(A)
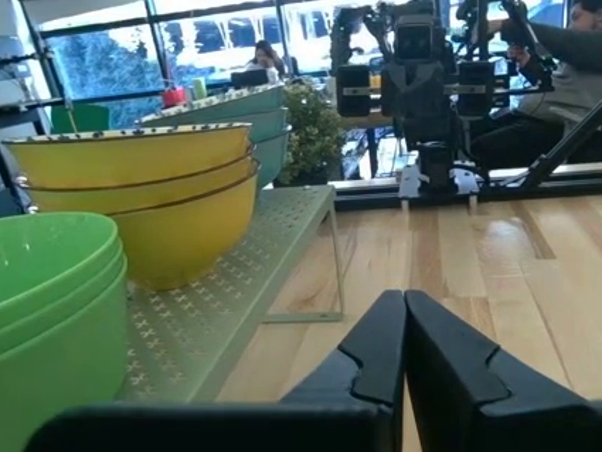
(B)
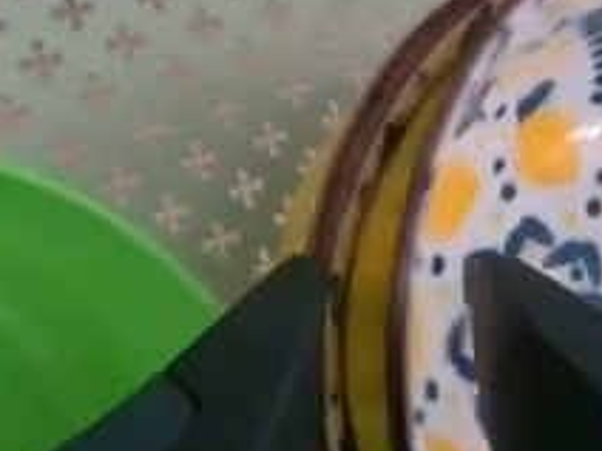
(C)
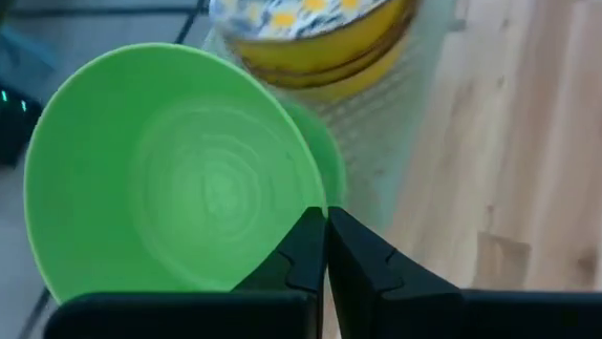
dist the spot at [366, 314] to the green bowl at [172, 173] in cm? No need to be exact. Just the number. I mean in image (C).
12

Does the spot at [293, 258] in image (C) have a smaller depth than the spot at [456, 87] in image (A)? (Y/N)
Y

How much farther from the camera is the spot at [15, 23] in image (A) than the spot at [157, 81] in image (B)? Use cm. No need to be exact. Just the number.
387

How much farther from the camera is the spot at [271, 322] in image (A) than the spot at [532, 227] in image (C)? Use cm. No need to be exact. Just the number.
18

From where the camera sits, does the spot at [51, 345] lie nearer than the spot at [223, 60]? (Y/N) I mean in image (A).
Y

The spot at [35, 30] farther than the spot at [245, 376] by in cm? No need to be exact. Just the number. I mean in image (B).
12

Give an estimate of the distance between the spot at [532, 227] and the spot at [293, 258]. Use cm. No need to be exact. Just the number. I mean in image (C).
30

